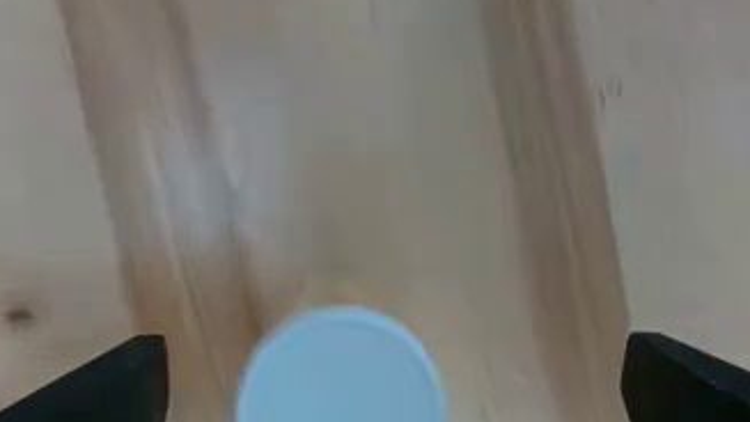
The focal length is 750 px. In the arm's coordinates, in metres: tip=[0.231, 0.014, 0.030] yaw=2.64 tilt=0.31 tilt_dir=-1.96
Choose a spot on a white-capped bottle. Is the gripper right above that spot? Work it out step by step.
White-capped bottle: at (342, 413)
Spot straight below the gripper: (416, 371)
Offset right in the picture ~ -0.011 m
Offset up in the picture ~ -0.001 m
Picture right, in the arm's axes = (cos(yaw), sin(yaw)) = (cos(2.64), sin(2.64)) = (-0.877, 0.481)
Picture up, in the arm's axes = (-sin(yaw), cos(yaw)) = (-0.481, -0.877)
Move = offset right * picture right + offset up * picture up = -0.011 * (-0.877, 0.481) + (-0.001) * (-0.481, -0.877) = (0.010, -0.004) m
Goal = tip + move = (0.231, 0.014) + (0.010, -0.004) = (0.241, 0.010) m
Distance to move = sqrt(0.010**2 + (-0.004)**2) = 0.011 m
Lined up (within 0.02 m)? 0.011 < 0.02, so yes
